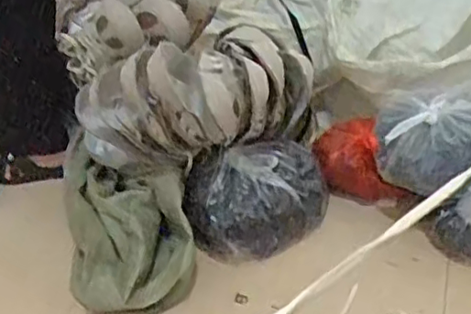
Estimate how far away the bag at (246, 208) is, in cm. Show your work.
Edges: (182, 202), (328, 202)
Actual span ≈ 26.2 cm
Span in pixels = 328 - 182 = 146 px
Focal length ≈ 630 px
Depth = focal length × actual span / span in pixels = 630 × 26.2 / 146 = 113.1 cm
